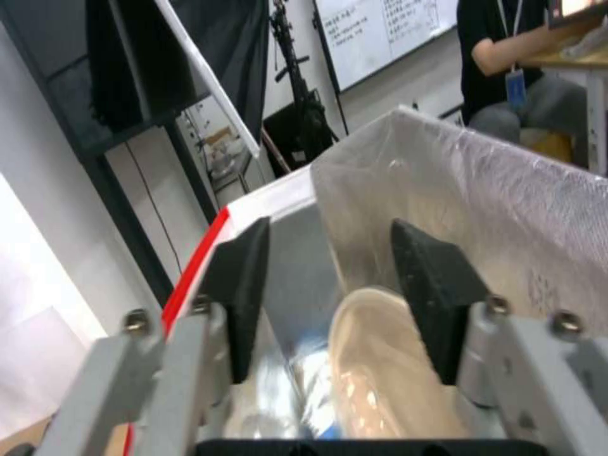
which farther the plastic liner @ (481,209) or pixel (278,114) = pixel (278,114)
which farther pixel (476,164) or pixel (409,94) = pixel (409,94)
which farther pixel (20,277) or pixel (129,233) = pixel (129,233)
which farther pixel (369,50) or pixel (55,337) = pixel (369,50)
